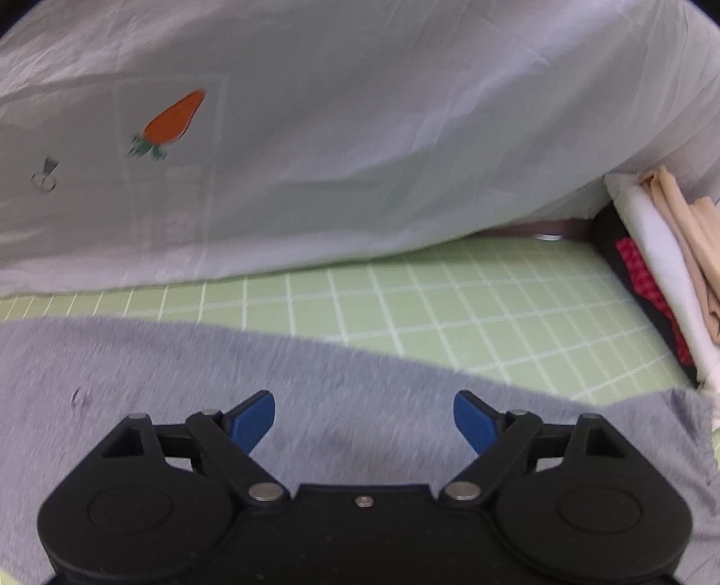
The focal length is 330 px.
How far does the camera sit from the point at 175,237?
259 millimetres

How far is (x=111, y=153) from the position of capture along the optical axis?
17.7 cm

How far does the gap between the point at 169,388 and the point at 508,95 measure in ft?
1.074

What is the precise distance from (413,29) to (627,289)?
1.361 feet

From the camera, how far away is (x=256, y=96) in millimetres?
180

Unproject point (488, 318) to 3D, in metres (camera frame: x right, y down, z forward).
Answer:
(0.111, 0.007, 0.288)

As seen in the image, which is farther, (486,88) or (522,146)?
(522,146)

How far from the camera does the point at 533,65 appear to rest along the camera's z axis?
0.566 ft

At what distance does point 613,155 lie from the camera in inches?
9.94

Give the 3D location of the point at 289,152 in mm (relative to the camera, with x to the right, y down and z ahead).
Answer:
(-56, -117, 222)

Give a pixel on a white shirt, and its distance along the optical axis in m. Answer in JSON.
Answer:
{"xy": [360, 158], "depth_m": 0.233}

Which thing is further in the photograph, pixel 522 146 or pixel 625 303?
pixel 625 303

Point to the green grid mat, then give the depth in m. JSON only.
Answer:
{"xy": [495, 306], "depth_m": 0.301}

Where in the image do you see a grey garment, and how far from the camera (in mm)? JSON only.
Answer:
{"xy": [315, 405], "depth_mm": 213}

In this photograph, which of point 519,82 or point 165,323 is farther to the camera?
point 165,323

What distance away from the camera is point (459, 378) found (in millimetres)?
240

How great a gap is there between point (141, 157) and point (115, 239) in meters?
0.094

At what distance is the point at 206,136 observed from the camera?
0.195 metres

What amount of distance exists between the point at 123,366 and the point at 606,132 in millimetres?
477

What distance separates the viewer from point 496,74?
0.182 metres
